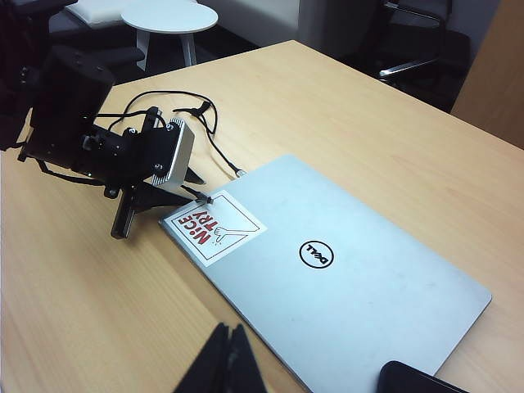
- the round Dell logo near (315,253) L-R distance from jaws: 60 mm right
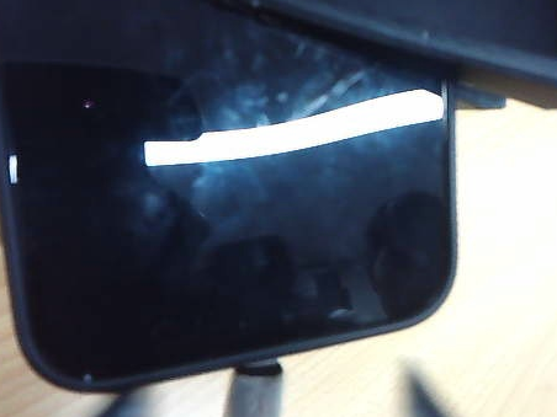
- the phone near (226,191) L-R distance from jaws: 8 mm left
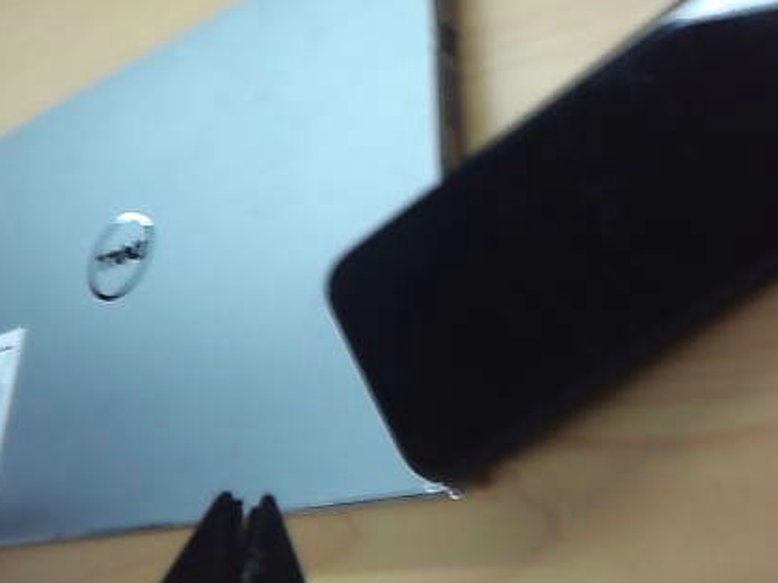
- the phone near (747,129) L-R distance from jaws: 115 mm right
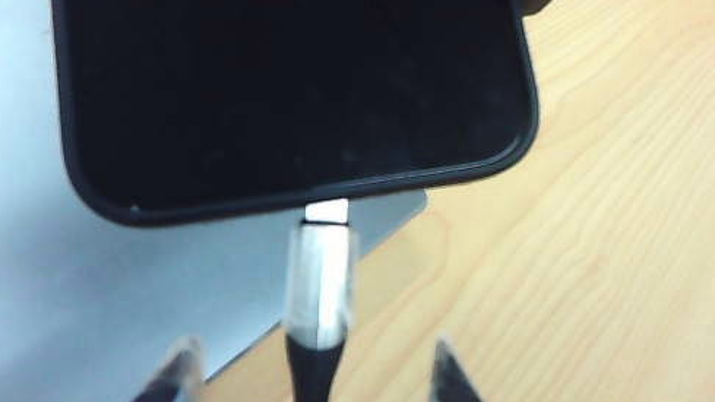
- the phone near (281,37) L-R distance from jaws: 7 mm left
